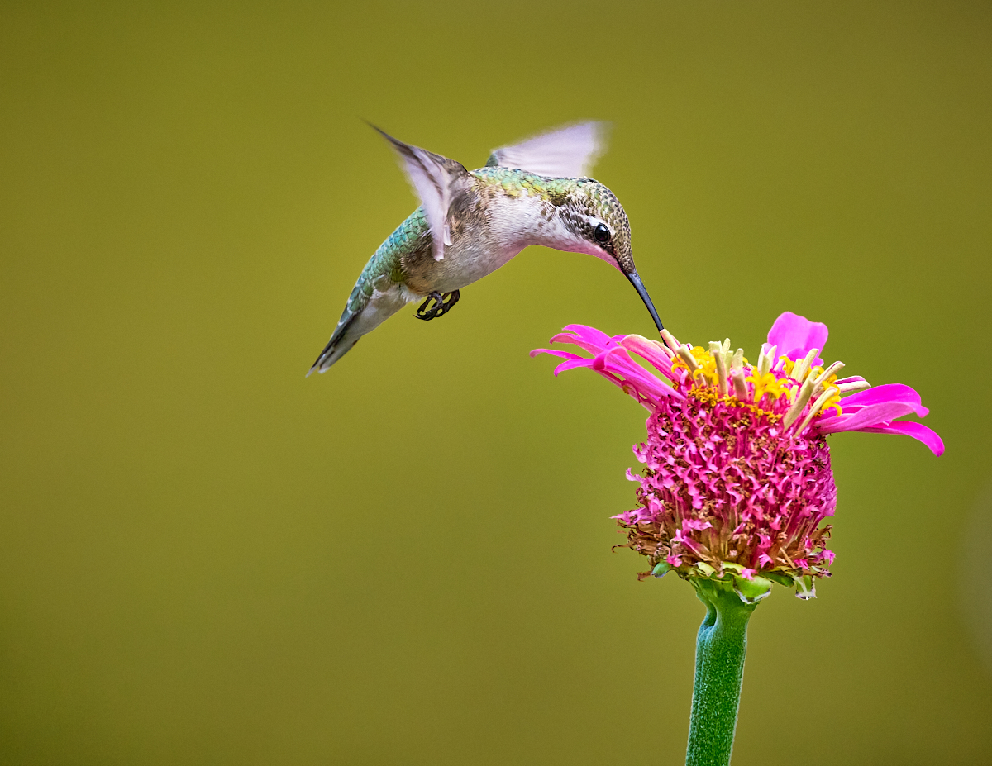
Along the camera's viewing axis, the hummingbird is 10 inches out.
